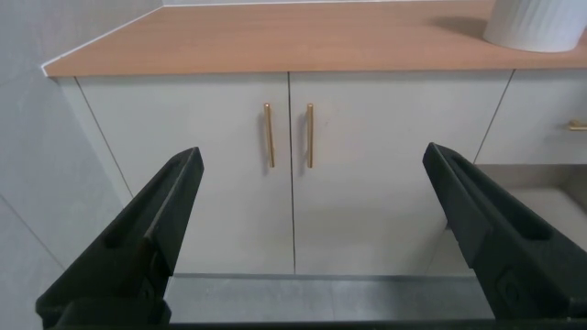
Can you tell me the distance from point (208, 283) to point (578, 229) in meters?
1.148

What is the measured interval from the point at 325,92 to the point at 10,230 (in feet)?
1.929

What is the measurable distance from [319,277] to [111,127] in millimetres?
827

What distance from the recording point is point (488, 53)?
576 millimetres

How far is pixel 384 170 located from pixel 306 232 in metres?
0.292

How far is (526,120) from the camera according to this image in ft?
2.030

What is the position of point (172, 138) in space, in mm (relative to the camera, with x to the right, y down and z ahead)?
(-262, -66, 648)

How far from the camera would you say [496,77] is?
1.821ft

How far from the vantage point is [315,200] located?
76.6 cm

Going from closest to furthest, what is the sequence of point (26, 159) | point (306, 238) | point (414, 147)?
point (26, 159), point (414, 147), point (306, 238)

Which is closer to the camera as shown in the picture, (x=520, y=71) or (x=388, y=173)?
(x=520, y=71)

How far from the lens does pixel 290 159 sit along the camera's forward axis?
26.88 inches

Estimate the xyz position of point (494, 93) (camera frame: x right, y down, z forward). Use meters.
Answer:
(0.397, -0.147, 0.577)

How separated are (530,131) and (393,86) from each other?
340 mm

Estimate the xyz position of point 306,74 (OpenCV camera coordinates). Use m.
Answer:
(0.026, -0.175, 0.554)

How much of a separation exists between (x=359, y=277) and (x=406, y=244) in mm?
283

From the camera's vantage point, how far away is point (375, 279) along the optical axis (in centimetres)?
108.2

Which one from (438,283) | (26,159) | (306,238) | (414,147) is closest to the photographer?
(26,159)

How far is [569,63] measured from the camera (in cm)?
54.5

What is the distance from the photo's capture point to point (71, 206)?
60.8 centimetres

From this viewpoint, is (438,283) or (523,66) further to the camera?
(438,283)

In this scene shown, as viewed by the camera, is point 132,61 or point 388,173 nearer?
point 132,61

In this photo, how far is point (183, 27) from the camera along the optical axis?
798 millimetres
